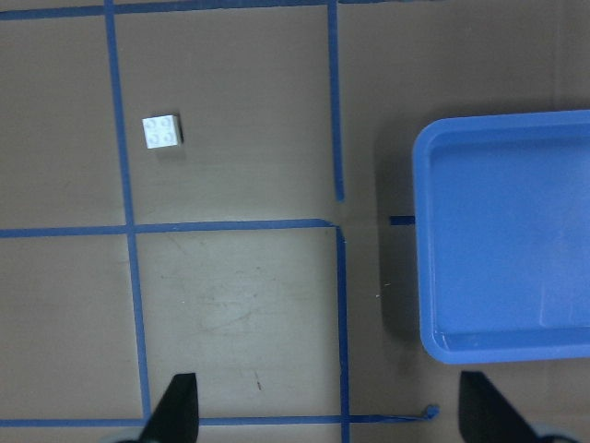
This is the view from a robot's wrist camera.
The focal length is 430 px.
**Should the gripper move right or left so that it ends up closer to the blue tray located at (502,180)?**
Right

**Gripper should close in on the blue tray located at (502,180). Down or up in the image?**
Up

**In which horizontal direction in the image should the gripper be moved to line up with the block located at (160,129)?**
Left

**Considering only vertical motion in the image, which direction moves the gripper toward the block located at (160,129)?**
Up

